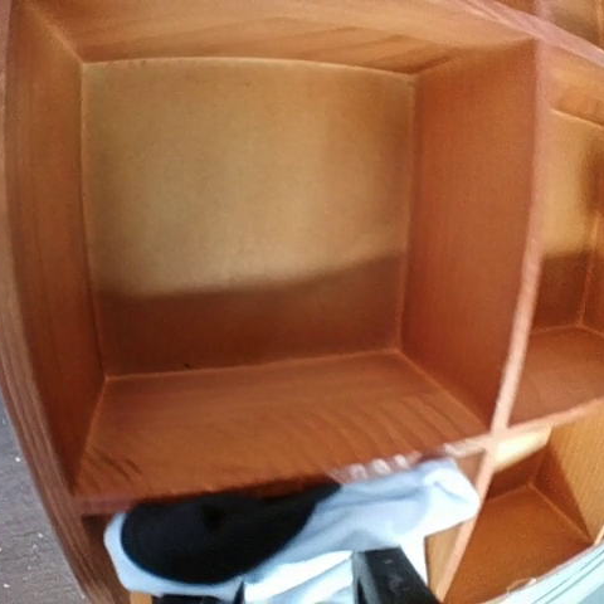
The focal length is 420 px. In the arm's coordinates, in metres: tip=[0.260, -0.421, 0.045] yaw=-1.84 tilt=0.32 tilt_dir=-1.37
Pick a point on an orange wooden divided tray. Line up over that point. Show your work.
Orange wooden divided tray: at (291, 242)
Where the gripper would land: (300, 531)
Gap right in the image: about 0.007 m, ignoring height (the point only appears left of the landing spot because of the viewpoint)
Gap up in the image: about 0.064 m
Image right, in the arm's axes = (cos(yaw), sin(yaw)) = (cos(-1.84), sin(-1.84)) = (-0.266, -0.964)
Image up, in the arm's axes = (-sin(yaw), cos(yaw)) = (0.964, -0.266)
Move = gap right * image right + gap up * image up = 0.007 * (-0.266, -0.964) + 0.064 * (0.964, -0.266) = (0.060, -0.024) m
Target = tip + move = (0.260, -0.421) + (0.060, -0.024) = (0.320, -0.445) m
Length of the move = sqrt(0.060^2 + (-0.024)^2) = 0.065 m
Lined up before moving (within 0.02 m)? 0.065 >= 0.02, so no
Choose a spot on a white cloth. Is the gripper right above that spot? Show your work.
White cloth: at (391, 510)
Where the gripper would land: (300, 531)
Gap right in the image: about 0.013 m
Gap up in the image: about 0.021 m
Image right, in the arm's axes = (cos(yaw), sin(yaw)) = (cos(-1.84), sin(-1.84)) = (-0.266, -0.964)
Image up, in the arm's axes = (-sin(yaw), cos(yaw)) = (0.964, -0.266)
Move = gap right * image right + gap up * image up = 0.013 * (-0.266, -0.964) + 0.021 * (0.964, -0.266) = (0.017, -0.018) m
Target = tip + move = (0.260, -0.421) + (0.017, -0.018) = (0.277, -0.439) m
Length of the move = sqrt(0.017^2 + (-0.018)^2) = 0.025 m
Lined up (within 0.02 m)? 0.025 >= 0.02, so no
